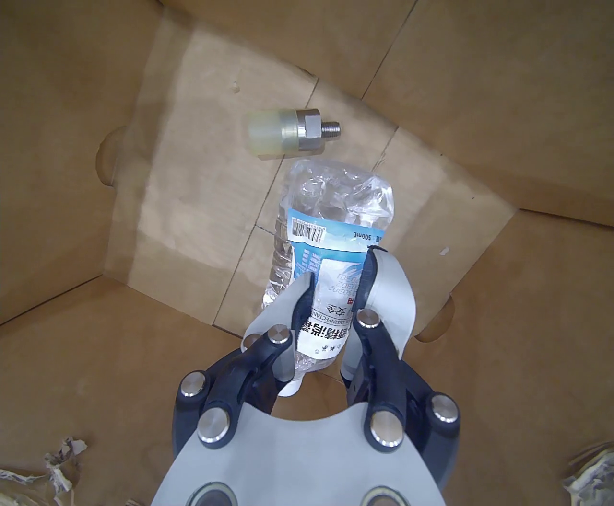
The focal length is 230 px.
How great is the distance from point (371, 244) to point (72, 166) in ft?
0.623

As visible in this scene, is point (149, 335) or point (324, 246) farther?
point (149, 335)

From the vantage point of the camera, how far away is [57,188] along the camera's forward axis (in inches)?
5.35

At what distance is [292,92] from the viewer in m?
0.155

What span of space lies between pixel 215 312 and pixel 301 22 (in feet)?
0.722

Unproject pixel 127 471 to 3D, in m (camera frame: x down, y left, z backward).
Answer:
(0.112, 0.091, -0.114)

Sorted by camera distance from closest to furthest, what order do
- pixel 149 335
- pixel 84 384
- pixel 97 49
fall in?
1. pixel 97 49
2. pixel 84 384
3. pixel 149 335

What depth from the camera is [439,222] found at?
179mm

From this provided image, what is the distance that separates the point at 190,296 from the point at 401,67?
22.9 cm

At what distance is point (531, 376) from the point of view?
0.383 feet

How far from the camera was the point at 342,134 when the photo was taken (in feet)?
0.533

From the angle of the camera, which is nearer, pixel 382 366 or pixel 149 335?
pixel 382 366

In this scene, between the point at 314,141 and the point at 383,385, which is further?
the point at 314,141

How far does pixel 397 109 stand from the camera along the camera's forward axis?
0.437 feet

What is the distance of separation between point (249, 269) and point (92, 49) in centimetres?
17.2

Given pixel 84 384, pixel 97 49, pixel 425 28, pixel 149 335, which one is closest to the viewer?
pixel 425 28

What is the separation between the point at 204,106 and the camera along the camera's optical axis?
16.1 cm

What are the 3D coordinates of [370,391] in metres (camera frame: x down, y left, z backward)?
(0.039, -0.019, -0.066)

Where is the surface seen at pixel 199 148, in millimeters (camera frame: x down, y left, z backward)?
(-79, 78, -172)

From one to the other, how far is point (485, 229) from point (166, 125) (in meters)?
0.255

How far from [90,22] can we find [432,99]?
176 millimetres

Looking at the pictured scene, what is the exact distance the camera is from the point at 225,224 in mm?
193

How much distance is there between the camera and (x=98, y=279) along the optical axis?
8.31 inches
